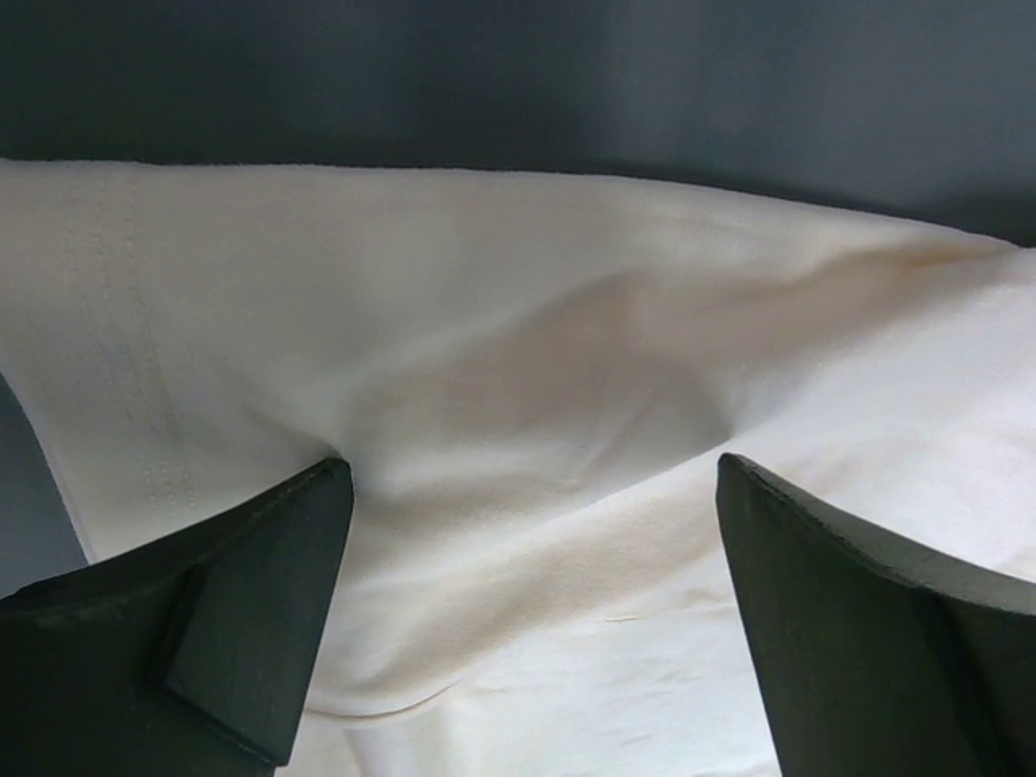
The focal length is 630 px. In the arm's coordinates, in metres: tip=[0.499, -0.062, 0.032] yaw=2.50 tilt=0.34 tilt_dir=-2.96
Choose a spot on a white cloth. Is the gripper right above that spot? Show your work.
White cloth: pixel (534, 356)
Going straight down, the gripper lands at: (530, 470)
Gap right in the picture ≈ 0.003 m
Gap up in the picture ≈ 0.030 m
Picture right, in the arm's axes = (cos(yaw), sin(yaw)) = (cos(2.50), sin(2.50)) = (-0.801, 0.598)
Picture up, in the arm's axes = (-sin(yaw), cos(yaw)) = (-0.598, -0.801)
Move = gap right · picture right + gap up · picture up = 0.003 · (-0.801, 0.598) + 0.030 · (-0.598, -0.801) = (-0.020, -0.022) m
Target = tip + move = (0.499, -0.062) + (-0.020, -0.022) = (0.479, -0.084) m
Distance to move = √((-0.020)² + (-0.022)²) = 0.030 m
Lined up (within 0.02 m)? 0.030 ≥ 0.02, so no
